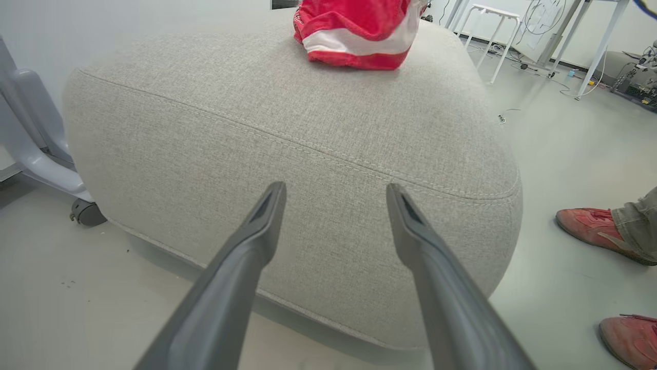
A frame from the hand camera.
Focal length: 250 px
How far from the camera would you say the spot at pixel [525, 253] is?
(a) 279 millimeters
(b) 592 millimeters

b

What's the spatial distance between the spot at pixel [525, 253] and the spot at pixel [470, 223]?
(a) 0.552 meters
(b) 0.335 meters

a

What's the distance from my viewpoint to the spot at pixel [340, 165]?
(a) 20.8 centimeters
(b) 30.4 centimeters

a

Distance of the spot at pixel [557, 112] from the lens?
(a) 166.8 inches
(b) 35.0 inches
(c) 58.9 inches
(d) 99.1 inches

c

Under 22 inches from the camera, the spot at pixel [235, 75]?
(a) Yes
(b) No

a

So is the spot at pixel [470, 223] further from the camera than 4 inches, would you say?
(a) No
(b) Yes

b

